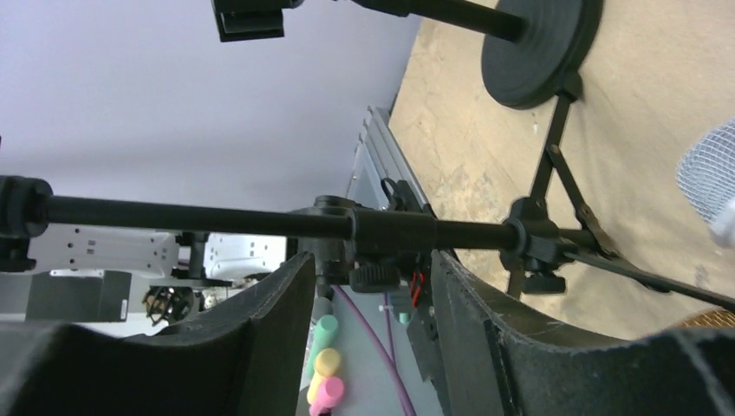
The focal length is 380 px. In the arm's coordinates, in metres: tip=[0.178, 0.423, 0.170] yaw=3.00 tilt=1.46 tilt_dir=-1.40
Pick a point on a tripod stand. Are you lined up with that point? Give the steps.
Tripod stand: at (217, 218)
Spot straight below the gripper: (649, 303)
Error right in the picture ~ -0.019 m
Error up in the picture ~ 0.025 m
Picture right, in the arm's axes = (cos(yaw), sin(yaw)) = (cos(3.00), sin(3.00)) = (-0.990, 0.141)
Picture up, in the arm's axes = (-sin(yaw), cos(yaw)) = (-0.141, -0.990)
Move = error right * picture right + error up * picture up = -0.019 * (-0.990, 0.141) + 0.025 * (-0.141, -0.990) = (0.015, -0.027) m
Goal = tip + move = (0.178, 0.423) + (0.015, -0.027) = (0.193, 0.396) m
Length of the move = sqrt(0.015**2 + (-0.027)**2) = 0.031 m
Lined up (within 0.02 m)? 0.031 >= 0.02, so no
